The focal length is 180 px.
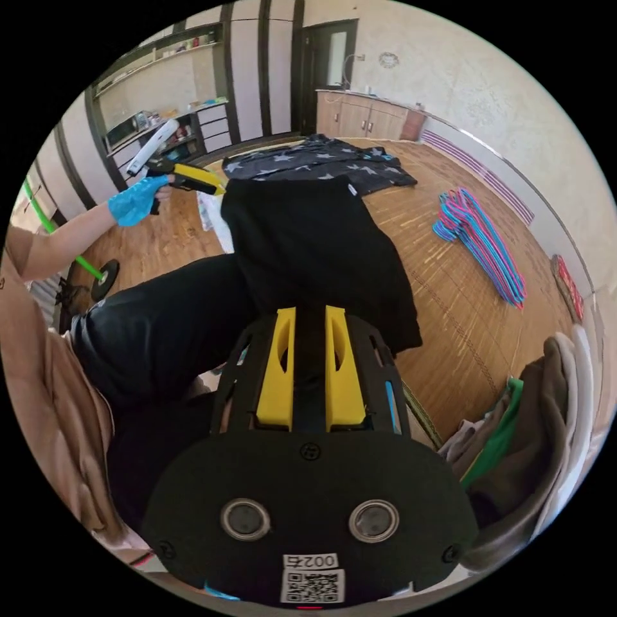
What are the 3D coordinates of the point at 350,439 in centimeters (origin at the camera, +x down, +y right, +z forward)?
(4.0, 1.3, 4.7)

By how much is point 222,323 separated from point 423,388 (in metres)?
0.36

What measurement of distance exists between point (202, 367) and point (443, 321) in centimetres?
48.2

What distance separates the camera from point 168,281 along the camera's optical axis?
0.24m

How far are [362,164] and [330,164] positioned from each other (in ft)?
0.54

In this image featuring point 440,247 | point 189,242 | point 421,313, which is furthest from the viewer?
point 189,242

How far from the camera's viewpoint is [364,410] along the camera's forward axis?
0.201ft

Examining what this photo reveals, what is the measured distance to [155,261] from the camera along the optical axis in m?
1.09

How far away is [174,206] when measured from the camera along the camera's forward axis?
1389 millimetres

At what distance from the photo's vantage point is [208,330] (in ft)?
0.86

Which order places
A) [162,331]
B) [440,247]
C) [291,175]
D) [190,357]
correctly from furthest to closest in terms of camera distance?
1. [291,175]
2. [440,247]
3. [190,357]
4. [162,331]

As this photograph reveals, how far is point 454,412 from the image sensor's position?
249 millimetres

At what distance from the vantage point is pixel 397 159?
0.67 metres

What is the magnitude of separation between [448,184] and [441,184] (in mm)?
118

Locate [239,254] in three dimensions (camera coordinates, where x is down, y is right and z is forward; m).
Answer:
(-0.105, -0.127, 0.298)

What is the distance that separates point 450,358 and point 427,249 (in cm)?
28.5

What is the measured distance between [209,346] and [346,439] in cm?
28.7

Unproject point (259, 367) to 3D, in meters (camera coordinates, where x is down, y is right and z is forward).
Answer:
(0.024, -0.023, 0.077)

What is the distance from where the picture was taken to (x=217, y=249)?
3.755ft

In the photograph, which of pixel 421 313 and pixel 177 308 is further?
pixel 421 313

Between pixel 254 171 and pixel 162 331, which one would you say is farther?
pixel 254 171

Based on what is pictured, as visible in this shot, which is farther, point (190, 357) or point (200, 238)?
point (200, 238)

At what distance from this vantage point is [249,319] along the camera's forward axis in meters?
0.30
